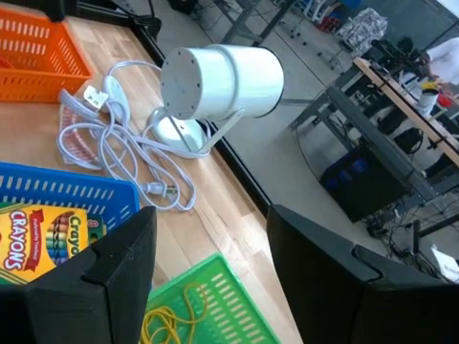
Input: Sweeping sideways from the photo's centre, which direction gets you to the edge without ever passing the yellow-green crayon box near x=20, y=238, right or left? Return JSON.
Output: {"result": "right"}
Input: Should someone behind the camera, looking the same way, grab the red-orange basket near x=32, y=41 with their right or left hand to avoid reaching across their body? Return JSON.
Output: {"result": "left"}
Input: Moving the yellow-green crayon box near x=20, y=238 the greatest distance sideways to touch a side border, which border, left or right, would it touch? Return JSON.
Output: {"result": "right"}
